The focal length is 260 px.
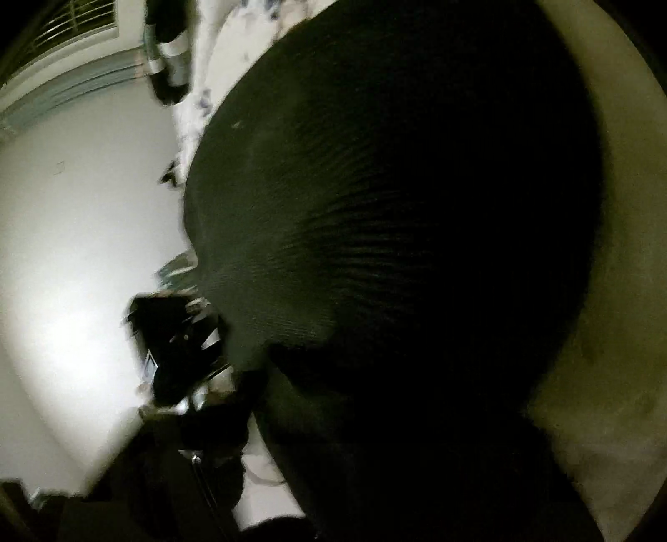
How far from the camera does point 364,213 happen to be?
64 millimetres

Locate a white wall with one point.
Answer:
(62, 249)

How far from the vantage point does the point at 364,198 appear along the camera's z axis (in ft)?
0.206

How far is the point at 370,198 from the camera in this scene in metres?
0.062
